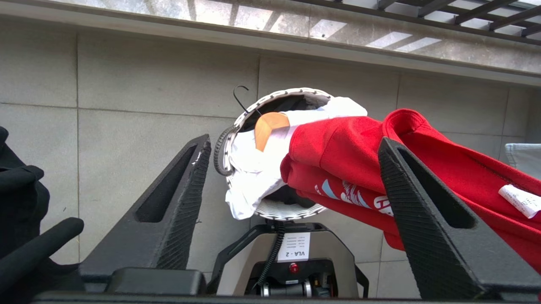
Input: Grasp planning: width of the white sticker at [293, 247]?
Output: 9.7 cm
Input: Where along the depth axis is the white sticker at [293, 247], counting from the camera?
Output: 89.1 cm
